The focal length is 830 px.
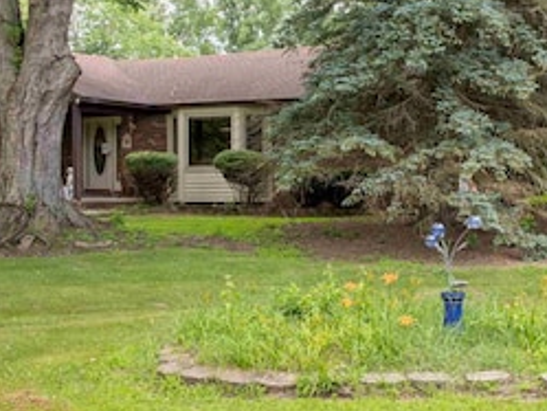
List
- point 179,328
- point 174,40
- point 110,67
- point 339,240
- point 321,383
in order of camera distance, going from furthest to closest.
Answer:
point 174,40 > point 110,67 > point 339,240 > point 179,328 > point 321,383

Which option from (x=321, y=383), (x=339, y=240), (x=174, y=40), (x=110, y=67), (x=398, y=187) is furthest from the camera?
(x=174, y=40)

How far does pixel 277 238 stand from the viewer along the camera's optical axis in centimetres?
1250

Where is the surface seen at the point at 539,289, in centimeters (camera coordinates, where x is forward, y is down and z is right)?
(792, 81, 257)

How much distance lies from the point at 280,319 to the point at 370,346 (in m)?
0.72

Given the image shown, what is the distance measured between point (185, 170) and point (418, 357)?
1564 centimetres

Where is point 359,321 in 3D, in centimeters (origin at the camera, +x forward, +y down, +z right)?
(503, 69, 52)

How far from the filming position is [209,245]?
39.2 ft

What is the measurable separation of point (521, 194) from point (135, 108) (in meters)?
11.6

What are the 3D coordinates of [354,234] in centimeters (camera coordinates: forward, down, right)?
(1253, 42, 123)

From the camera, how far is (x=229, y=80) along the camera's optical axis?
20.3 meters

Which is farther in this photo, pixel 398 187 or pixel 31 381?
pixel 398 187

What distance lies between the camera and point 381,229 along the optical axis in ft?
42.0

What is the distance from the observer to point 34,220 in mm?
11882

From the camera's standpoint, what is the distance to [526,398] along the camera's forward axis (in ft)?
14.0

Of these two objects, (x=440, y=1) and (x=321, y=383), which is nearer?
(x=321, y=383)

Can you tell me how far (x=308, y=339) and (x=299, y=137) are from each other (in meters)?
6.78

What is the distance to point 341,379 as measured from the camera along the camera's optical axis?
449 cm

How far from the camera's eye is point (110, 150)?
2144 cm

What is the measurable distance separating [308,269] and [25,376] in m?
4.78

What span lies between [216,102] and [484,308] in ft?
47.3

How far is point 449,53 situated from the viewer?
10.9 meters

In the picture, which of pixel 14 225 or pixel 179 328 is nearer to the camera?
pixel 179 328
